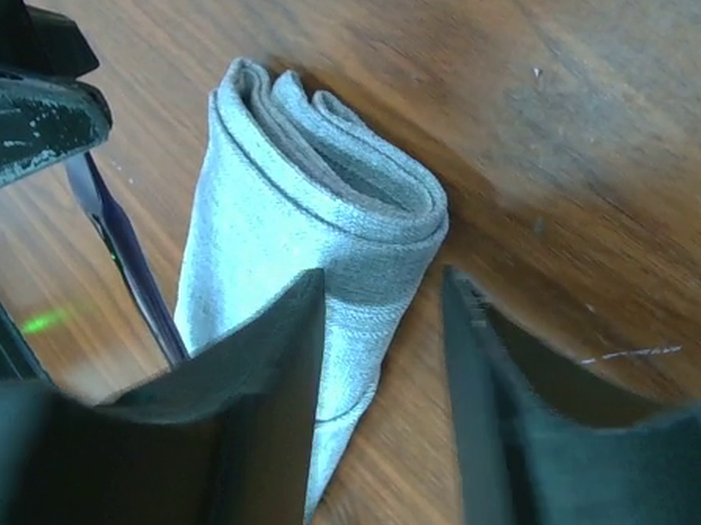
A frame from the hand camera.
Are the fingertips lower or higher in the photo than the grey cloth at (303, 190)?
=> lower
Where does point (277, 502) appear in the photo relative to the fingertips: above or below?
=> below
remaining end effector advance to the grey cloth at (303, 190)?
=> 1.6 cm
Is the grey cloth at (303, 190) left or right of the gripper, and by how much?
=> left by 1.9 cm
